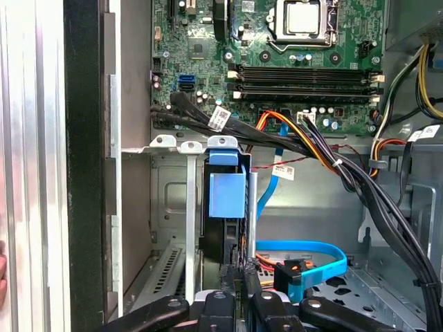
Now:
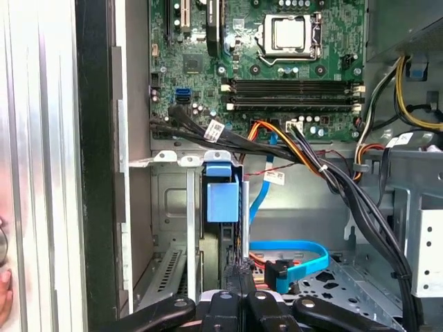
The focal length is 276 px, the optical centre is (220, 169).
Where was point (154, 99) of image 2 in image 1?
[156, 85]
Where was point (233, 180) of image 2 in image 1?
[240, 171]
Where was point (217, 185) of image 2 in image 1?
[221, 176]
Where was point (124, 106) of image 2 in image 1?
[118, 82]
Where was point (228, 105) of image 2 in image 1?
[234, 93]
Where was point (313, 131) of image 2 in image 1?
[326, 124]
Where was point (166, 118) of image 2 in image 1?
[168, 106]
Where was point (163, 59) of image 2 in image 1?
[166, 43]
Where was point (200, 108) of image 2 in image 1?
[205, 96]
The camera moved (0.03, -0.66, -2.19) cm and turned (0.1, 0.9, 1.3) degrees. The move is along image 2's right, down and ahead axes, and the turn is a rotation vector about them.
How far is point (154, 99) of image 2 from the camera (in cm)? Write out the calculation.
Match in image 1: (156, 85)
Lens distortion: small
Corrected for the turn = (156, 85) rotated by (-0.1, -0.9, -1.3) degrees = (150, 87)
Parallax in y = 87 - 99 = -12 px
Pixels from centre = 87 - 169 = -82 px
Depth = (focal length * move down - pixels from centre * move ahead) / parallax = (276 * (-0.66) - (-82) * (-2.19)) / (-12) = (-182.16 - 179.58) / (-12) = -361.74 / (-12) = 30.1 cm
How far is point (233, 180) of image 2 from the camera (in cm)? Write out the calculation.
Match in image 1: (240, 171)
Lens distortion: small
Corrected for the turn = (240, 171) rotated by (-0.1, -0.9, -1.3) degrees = (236, 171)
Parallax in y = 171 - 180 = -9 px, too small to triangulate
Estimated depth: about 19.3 cm
